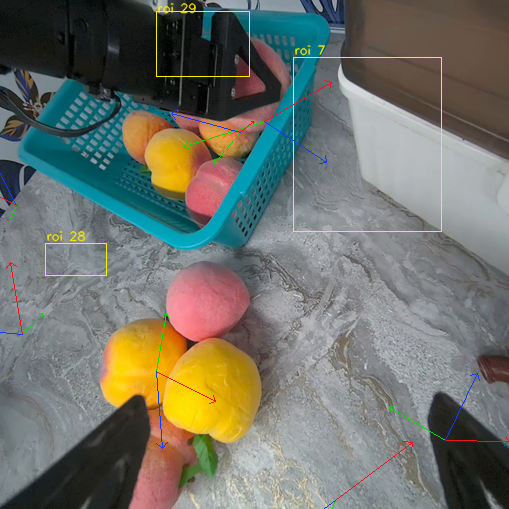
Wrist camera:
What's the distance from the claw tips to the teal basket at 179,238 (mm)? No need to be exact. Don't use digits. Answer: one hundred eighty-four millimetres
